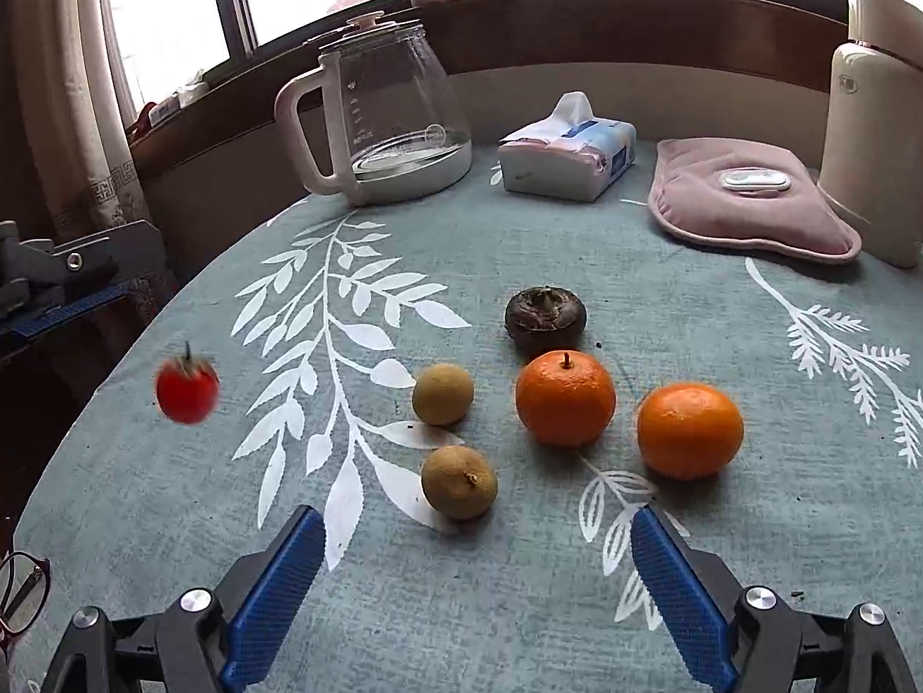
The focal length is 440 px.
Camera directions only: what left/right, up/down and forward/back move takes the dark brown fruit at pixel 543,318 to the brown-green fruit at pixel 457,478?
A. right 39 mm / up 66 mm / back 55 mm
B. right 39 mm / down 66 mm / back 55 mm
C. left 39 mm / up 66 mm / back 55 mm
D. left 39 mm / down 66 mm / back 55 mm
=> D
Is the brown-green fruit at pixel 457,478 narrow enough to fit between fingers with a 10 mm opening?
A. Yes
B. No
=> B
